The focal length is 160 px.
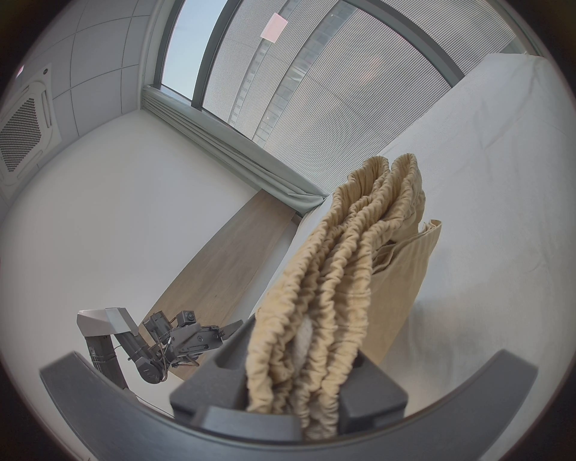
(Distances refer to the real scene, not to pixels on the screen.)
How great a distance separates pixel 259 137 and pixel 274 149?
0.17 meters

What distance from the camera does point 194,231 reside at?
98.1 cm

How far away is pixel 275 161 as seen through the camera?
1182 millimetres

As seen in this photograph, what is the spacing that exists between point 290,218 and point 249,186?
1.602ft

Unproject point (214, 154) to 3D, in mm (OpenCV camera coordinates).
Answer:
(-669, -707, 1268)

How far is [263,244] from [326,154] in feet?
2.74

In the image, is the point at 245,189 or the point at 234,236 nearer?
the point at 234,236

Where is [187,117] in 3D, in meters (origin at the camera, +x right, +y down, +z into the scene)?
(-0.934, -1.074, 1.101)

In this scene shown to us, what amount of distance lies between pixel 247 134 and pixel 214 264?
1.12 m

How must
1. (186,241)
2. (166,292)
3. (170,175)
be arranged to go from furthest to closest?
(170,175), (186,241), (166,292)

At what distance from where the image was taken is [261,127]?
1.14m

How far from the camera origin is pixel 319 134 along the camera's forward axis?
3.357ft

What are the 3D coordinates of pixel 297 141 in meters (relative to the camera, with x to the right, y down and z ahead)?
(0.081, -0.708, 1.118)

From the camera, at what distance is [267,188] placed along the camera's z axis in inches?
50.95

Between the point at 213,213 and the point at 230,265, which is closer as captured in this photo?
the point at 230,265

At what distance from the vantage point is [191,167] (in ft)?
3.91

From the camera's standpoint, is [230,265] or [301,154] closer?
[230,265]

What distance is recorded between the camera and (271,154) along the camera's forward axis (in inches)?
49.49

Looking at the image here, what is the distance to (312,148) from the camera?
43.68 inches

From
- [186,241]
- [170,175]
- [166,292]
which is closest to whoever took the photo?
[166,292]

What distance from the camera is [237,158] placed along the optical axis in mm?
1219

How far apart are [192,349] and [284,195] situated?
1.20m

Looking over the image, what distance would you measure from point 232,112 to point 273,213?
3.260ft
